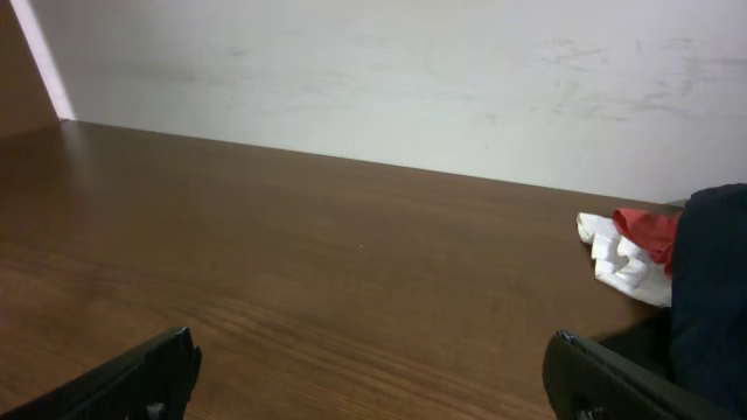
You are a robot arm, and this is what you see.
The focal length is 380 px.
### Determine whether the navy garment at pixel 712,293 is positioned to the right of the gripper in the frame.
yes

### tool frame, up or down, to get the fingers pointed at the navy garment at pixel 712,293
down

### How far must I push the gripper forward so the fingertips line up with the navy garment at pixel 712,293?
7 in

